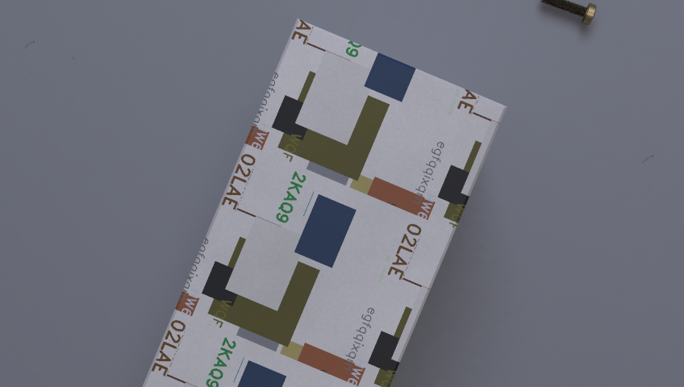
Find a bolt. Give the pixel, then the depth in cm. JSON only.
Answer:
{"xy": [574, 9], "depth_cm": 42.5}

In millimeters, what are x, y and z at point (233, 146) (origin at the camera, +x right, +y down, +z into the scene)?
(-39, -17, 429)

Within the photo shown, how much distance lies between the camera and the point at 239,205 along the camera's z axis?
0.35 m

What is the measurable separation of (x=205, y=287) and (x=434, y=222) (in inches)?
2.75

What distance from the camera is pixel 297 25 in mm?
352

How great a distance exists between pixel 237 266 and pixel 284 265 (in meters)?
0.01

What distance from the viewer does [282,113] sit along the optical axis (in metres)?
0.35

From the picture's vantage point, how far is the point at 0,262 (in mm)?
429

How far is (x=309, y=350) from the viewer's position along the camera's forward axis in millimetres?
351

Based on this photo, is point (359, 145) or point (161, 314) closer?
point (359, 145)

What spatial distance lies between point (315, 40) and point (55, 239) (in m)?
0.14

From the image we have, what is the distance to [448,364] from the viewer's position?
1.406 feet

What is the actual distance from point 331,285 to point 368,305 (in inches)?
0.49

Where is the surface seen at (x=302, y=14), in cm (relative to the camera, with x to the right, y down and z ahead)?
(-1.4, -6.5, 43.0)

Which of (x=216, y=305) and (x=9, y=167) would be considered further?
(x=9, y=167)

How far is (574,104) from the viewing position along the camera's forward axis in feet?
1.41

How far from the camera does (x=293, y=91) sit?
1.154ft
